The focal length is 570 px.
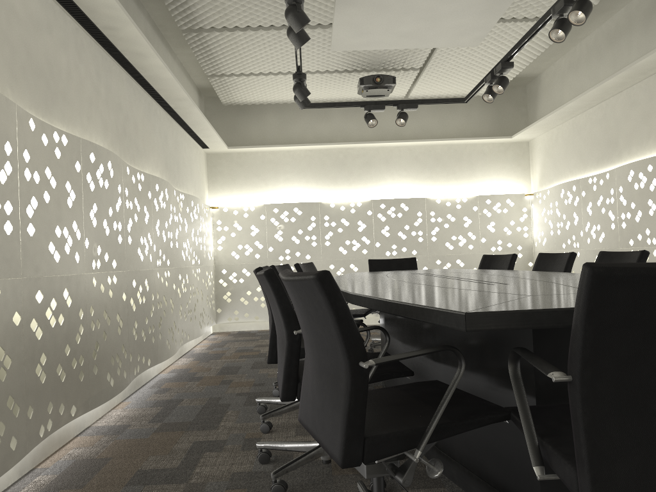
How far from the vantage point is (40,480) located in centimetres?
211

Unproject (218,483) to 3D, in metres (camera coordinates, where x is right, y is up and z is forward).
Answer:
(-0.39, -0.84, 2.01)

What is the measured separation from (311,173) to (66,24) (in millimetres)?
3879

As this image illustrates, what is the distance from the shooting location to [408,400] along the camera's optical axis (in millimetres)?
1533

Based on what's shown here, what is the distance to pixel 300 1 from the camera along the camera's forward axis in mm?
2734

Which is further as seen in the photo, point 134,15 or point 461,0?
point 134,15

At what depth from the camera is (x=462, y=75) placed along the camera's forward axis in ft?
18.1

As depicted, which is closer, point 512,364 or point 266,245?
point 512,364

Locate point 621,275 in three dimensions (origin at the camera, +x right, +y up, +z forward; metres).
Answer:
(0.49, -0.05, 0.96)

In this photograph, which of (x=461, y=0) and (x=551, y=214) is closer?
(x=461, y=0)

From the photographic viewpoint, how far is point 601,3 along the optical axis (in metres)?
4.43

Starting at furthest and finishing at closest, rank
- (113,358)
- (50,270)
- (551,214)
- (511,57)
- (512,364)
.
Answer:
(551,214) > (511,57) > (113,358) > (50,270) > (512,364)

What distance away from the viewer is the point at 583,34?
200 inches

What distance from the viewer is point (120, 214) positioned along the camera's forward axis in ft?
10.7

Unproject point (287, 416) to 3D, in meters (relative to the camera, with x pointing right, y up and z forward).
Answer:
(-0.20, -0.85, 2.84)

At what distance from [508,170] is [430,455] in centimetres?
501

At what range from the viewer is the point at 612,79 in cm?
425

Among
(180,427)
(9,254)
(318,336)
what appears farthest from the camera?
(180,427)

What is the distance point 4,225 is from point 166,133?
2756mm

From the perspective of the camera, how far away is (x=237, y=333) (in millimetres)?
6199

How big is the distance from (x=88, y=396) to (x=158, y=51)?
2.90 m

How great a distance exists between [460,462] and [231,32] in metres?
3.48

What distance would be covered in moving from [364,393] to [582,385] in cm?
47
